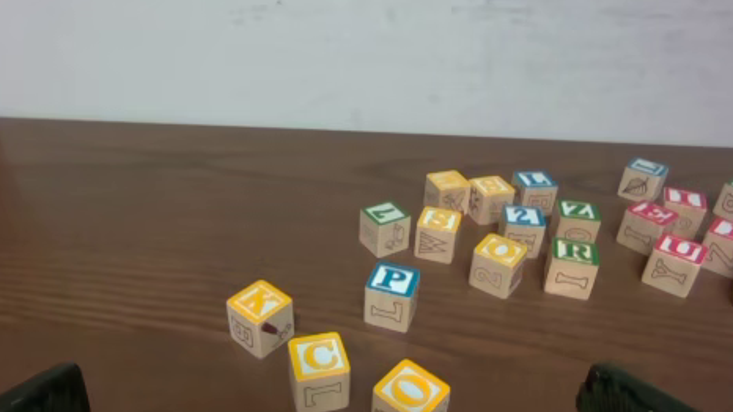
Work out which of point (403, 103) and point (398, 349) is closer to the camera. point (398, 349)
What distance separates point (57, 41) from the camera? 59.1 centimeters
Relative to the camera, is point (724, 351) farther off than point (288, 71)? no
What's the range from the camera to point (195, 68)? 59.8 centimeters
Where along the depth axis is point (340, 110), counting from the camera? 61.5 centimeters
